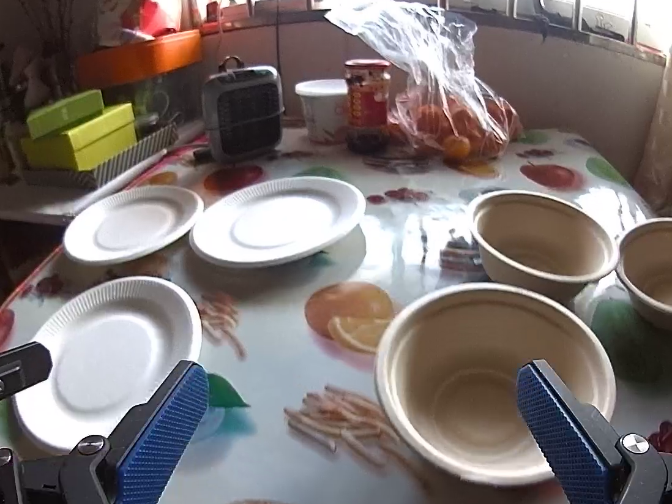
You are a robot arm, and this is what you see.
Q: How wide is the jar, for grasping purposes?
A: 0.055 m
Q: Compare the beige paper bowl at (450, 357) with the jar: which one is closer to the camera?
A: the beige paper bowl
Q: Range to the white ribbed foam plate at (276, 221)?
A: 0.376 m
